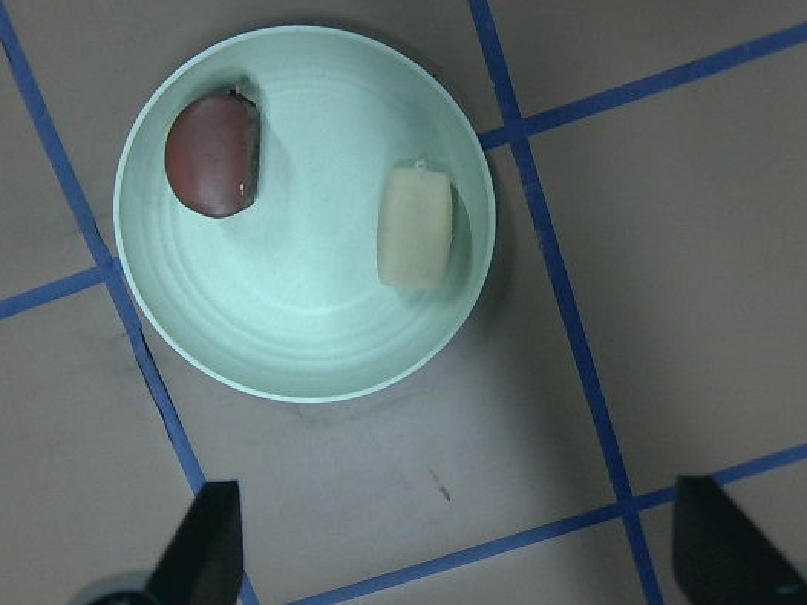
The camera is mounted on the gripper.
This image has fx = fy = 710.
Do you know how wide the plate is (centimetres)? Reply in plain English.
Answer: Somewhere near 20 cm.
